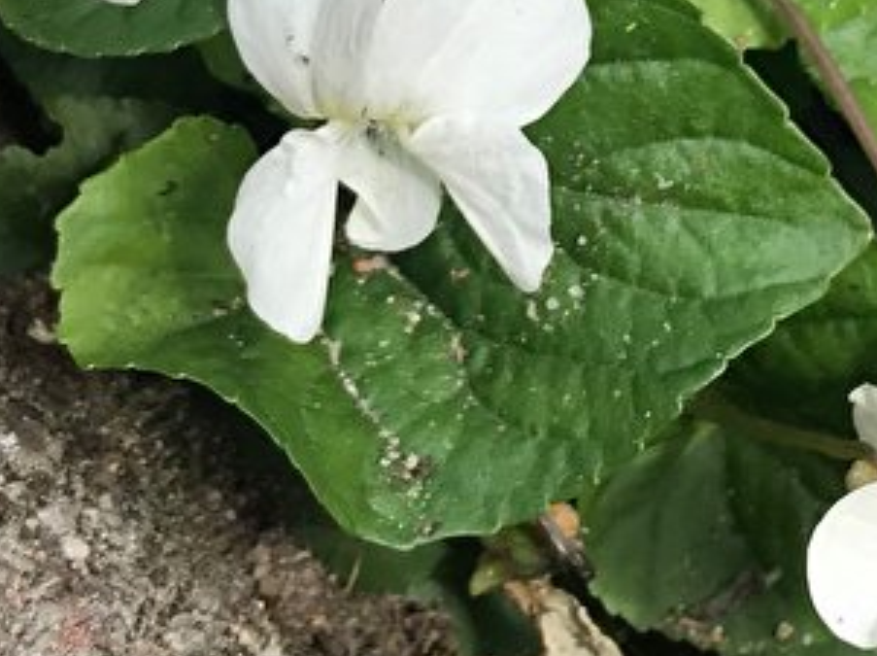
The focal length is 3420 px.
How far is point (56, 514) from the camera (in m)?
0.275
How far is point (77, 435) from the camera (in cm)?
28.3
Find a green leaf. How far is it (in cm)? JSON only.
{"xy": [441, 310], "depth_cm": 26.9}
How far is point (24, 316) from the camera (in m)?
0.292
